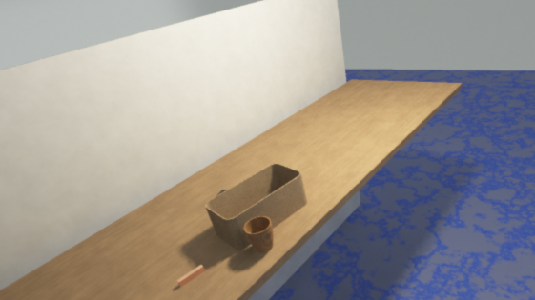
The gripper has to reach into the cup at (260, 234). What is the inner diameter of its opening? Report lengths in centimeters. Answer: 6.5cm
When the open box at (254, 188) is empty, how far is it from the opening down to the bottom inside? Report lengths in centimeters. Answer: 10.0cm
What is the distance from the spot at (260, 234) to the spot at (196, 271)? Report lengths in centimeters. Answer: 18.5cm
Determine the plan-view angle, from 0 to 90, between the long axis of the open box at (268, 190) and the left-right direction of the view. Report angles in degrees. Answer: 39°
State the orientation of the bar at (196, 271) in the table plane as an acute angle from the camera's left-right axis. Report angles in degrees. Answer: 36°
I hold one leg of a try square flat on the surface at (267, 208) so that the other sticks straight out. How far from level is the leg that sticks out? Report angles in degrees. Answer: 0°
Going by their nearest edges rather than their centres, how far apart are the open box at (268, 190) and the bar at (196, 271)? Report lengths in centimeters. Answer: 9.4cm
